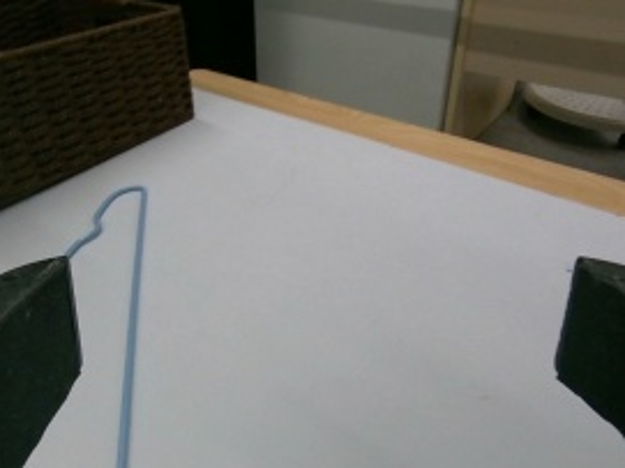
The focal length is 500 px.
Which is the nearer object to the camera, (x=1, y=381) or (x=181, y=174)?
(x=1, y=381)

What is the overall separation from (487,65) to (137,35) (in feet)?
3.866

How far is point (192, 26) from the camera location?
1.457m

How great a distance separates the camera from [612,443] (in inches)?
9.91

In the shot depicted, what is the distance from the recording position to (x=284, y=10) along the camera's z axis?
1647 millimetres

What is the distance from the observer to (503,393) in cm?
27.5

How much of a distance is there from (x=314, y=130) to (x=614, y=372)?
0.476 meters

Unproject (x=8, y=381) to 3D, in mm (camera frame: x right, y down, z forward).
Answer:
(-44, 21, 68)

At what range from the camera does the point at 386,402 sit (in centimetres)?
27.0

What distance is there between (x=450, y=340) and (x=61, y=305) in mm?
259

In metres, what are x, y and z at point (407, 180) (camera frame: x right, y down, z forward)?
(0.082, -0.047, 0.452)

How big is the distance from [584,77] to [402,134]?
987mm

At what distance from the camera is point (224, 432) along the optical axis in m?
0.255

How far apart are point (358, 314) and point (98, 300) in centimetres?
17.7

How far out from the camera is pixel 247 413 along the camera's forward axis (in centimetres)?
26.3

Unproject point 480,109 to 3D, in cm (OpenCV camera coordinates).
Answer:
(55.2, -41.1, 171.1)

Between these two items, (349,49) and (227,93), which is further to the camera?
(349,49)

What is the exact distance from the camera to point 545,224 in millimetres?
396

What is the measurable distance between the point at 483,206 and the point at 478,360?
16.4 centimetres

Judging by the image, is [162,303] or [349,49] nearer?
[162,303]

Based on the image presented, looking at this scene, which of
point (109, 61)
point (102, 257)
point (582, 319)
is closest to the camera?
point (582, 319)

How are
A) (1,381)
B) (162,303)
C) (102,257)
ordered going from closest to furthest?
(1,381)
(162,303)
(102,257)

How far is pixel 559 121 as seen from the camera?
6.050ft
